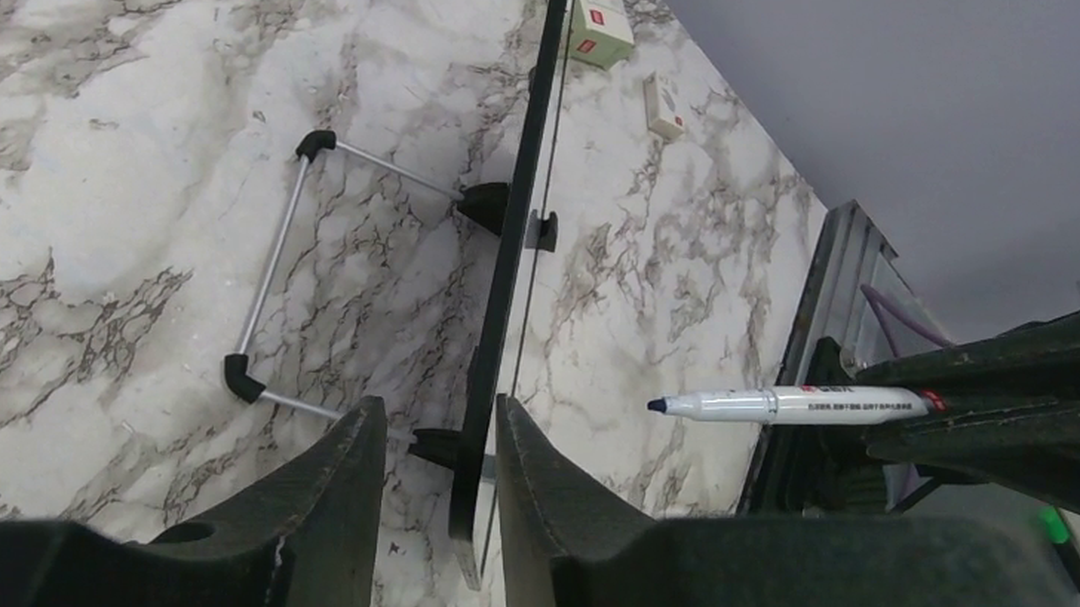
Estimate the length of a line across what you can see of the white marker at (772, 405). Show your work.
Real size: about 7.8 cm
Edge pixels: (647, 405), (944, 405)
Size in the image = 944 - 647 = 297 px
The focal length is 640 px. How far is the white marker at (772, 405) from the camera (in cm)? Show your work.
Depth = focal length * real size / size in the image = 640 * 7.8 / 297 = 16.8 cm
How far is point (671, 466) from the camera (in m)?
0.449
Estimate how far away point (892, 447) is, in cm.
16.8
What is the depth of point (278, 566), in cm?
6.0
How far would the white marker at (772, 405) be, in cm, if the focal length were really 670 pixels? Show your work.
Depth = focal length * real size / size in the image = 670 * 7.8 / 297 = 17.6 cm
